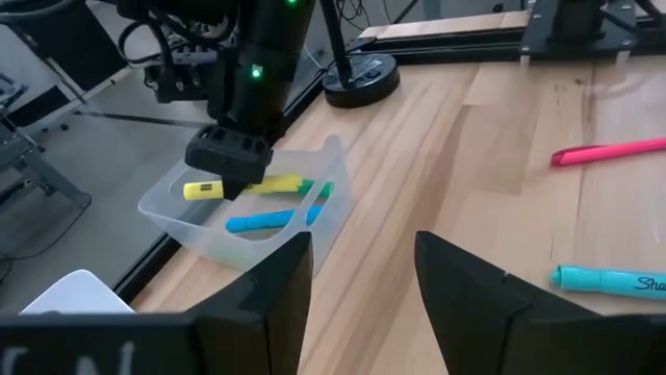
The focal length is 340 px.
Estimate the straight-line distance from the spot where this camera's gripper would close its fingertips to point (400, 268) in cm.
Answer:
20.4

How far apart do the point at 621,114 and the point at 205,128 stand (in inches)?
16.57

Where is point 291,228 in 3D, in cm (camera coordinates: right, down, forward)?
(-3.6, 3.1, 27.6)

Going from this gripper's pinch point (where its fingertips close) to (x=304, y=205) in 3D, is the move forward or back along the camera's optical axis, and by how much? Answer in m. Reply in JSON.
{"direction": "forward", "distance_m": 0.174}

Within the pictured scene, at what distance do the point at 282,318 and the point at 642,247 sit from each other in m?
0.308

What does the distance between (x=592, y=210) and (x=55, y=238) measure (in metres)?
2.872

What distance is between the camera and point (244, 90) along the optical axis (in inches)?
10.51

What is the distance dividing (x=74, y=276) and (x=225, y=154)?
0.627 feet

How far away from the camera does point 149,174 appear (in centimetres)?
249.8

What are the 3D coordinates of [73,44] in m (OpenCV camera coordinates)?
(-3.013, -1.680, 3.825)

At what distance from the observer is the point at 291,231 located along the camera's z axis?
27.7cm

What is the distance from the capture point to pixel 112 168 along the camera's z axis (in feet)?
9.002

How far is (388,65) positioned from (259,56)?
337 mm

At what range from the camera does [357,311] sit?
11.18 inches

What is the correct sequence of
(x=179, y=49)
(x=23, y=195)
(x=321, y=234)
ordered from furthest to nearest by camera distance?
1. (x=23, y=195)
2. (x=321, y=234)
3. (x=179, y=49)

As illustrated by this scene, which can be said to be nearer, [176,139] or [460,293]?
[460,293]

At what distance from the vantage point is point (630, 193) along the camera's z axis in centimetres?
28.9

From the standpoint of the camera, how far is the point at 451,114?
1.465 ft

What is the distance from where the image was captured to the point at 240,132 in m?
0.260

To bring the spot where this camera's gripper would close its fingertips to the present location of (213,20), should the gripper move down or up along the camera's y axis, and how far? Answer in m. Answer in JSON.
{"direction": "up", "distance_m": 0.139}

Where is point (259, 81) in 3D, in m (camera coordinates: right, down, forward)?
(-0.060, -0.085, 0.264)

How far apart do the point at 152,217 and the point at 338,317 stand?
21.0 centimetres

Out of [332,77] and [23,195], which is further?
[23,195]

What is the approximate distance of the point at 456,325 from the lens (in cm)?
7.9

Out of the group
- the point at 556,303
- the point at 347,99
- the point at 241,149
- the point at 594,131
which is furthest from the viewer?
the point at 347,99

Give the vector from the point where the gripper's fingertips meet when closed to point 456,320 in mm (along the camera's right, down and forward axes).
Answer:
(18, 11, -31)
